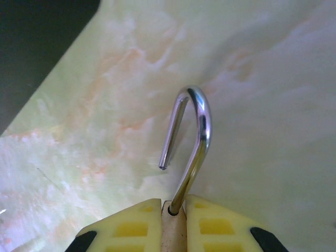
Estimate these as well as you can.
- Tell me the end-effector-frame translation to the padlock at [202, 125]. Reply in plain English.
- Seen from the gripper's frame, the fingertips reach the padlock at [202, 125] by moving 9 millimetres right, 43 millimetres up and 6 millimetres back.
